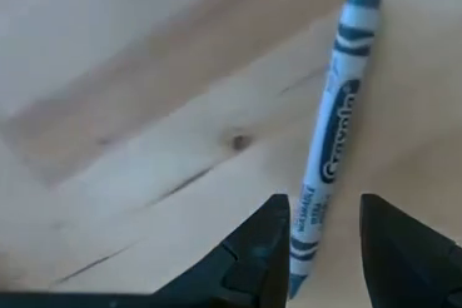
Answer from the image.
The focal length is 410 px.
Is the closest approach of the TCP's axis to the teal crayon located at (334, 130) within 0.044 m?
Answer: Yep.
